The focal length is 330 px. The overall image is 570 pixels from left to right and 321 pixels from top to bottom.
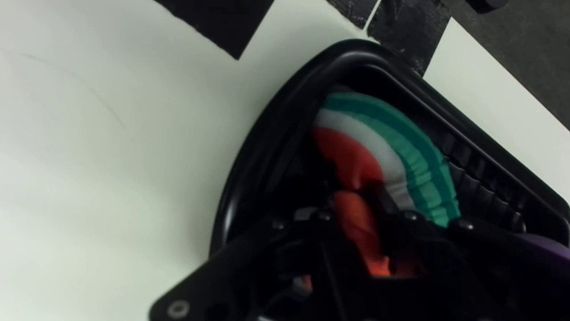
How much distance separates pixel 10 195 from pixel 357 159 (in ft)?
0.488

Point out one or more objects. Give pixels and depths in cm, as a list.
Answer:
- black tray (249, 142): 14.4 cm
- plush watermelon slice (396, 152): 15.9 cm

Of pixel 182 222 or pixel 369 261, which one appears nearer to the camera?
pixel 369 261

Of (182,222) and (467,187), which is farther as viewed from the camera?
(467,187)

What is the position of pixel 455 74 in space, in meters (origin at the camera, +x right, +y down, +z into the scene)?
(0.113, -0.057, 0.218)

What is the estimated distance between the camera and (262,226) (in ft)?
0.392

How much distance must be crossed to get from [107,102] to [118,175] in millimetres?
33

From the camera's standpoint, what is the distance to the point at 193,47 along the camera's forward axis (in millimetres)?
156

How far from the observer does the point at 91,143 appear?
0.143 m

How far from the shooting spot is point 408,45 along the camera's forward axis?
0.663ft

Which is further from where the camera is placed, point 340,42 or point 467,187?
point 467,187

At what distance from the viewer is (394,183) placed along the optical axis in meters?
0.159

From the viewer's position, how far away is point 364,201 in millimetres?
150

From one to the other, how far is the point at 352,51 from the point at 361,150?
4.8cm

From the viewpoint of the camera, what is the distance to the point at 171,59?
0.501 ft

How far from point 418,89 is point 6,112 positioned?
186 millimetres

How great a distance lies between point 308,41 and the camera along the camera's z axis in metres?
0.177

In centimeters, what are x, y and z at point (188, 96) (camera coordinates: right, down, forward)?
(-4.7, -3.1, 15.6)
